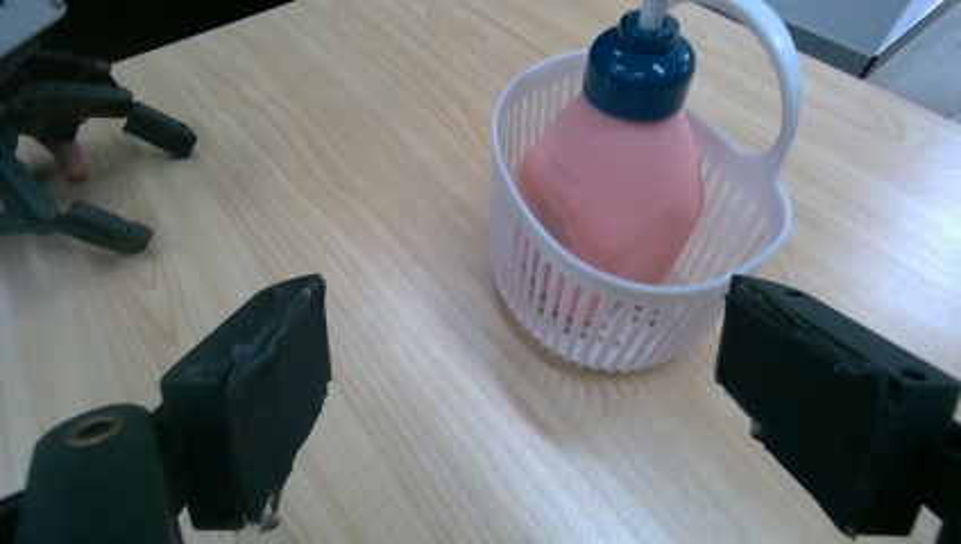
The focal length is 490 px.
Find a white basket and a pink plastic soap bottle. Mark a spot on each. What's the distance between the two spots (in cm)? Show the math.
White basket: at (615, 323), depth: about 19.1 cm
Pink plastic soap bottle: at (613, 189), depth: about 18.9 cm
Gap in the image plane: about 5.2 cm
Depth gap = 19.1 - 18.9 = 0.2 cm
Total distance = sqrt(gap in the image plane^2 + depth gap^2) = sqrt(5.2^2 + 0.2^2) = 5.2 cm
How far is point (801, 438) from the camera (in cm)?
7.6
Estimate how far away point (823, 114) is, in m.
0.358
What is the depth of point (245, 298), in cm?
27.5
